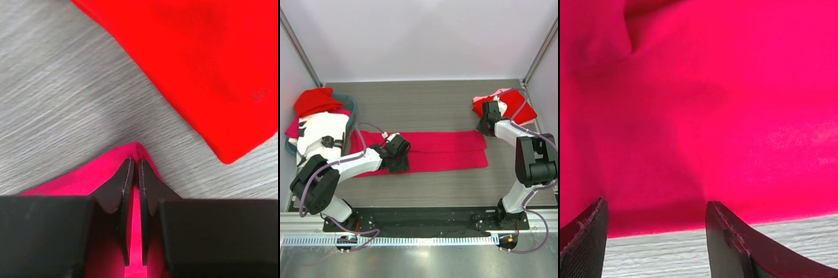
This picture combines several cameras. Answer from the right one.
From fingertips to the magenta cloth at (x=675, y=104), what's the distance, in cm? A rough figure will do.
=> Close to 5 cm.
